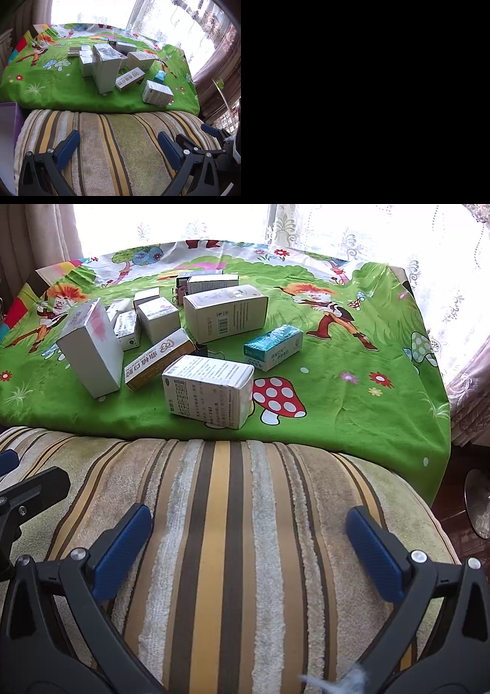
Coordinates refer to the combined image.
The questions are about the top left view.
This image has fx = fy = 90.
What depth does the camera see the teal box @ (160,76) at? Reply in plain English.
Answer:
The estimated depth of the teal box @ (160,76) from the camera is 26.6 centimetres.
What depth does the camera see the green cartoon cloth @ (45,84) at? Reply in plain English.
Answer:
The estimated depth of the green cartoon cloth @ (45,84) from the camera is 17.1 centimetres.
What depth does the camera see the point at (148,132) at? Reply in plain English.
Answer:
The estimated depth of the point at (148,132) from the camera is 13.2 centimetres.
What depth does the camera see the point at (153,52) at? Reply in plain English.
Answer:
The estimated depth of the point at (153,52) from the camera is 49.8 centimetres.
What depth does the camera see the point at (183,129) at? Reply in plain English.
Answer:
The estimated depth of the point at (183,129) from the camera is 14.3 centimetres.
